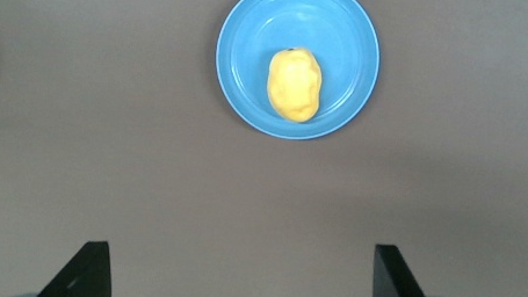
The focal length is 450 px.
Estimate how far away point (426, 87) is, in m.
0.58
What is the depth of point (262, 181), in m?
0.59
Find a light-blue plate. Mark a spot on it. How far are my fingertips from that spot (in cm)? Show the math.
Where the fingertips would meet: at (246, 254), depth ≈ 16.4 cm
Light-blue plate: at (289, 13), depth ≈ 55.8 cm
Forward = object depth − fingertip depth = 55.8 − 16.4 = 39.4 cm
Right of the fingertips ≈ 2.8 cm
Down from the fingertips ≈ -15.6 cm
Straight-line distance = √(forward² + right² + down²) = √(39.4² + 2.8² + (-15.6)²) = 42.5 cm
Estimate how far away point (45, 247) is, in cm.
61.1
